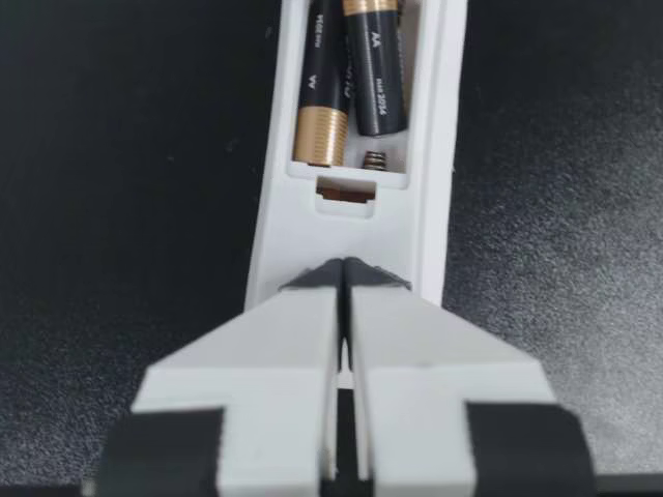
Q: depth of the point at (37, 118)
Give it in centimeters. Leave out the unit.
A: 22.0
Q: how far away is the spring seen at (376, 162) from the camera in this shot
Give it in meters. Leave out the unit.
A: 0.197
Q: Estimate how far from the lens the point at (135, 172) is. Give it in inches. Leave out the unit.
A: 8.6
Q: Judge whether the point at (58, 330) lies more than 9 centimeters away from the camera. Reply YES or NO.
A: YES
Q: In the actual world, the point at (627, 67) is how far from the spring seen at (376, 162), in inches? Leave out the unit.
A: 3.8
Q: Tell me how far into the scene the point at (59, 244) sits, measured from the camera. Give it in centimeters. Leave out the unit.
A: 21.7
